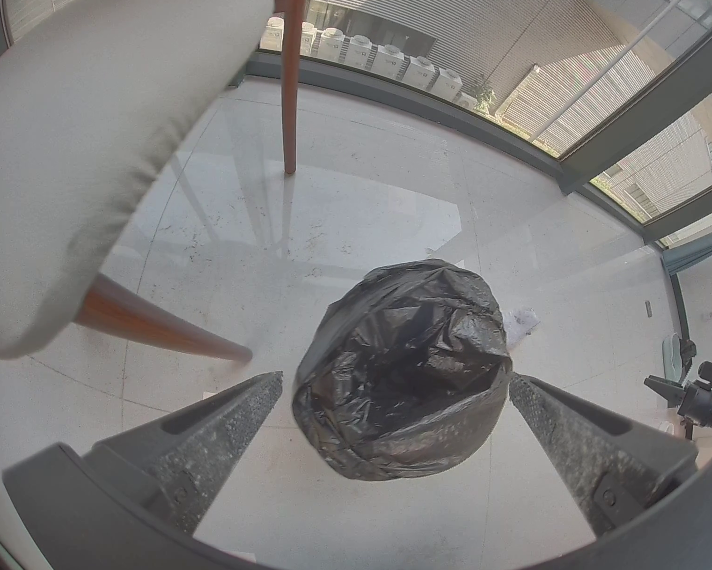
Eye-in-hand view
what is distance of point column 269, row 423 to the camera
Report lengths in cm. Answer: 40.8 centimeters.
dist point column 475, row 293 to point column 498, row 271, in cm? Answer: 41.8 centimeters.
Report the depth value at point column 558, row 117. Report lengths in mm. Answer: 580 millimeters.
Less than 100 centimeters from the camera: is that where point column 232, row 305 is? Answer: Yes.
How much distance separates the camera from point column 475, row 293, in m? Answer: 0.263 meters.
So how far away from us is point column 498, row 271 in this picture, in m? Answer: 0.593 meters.
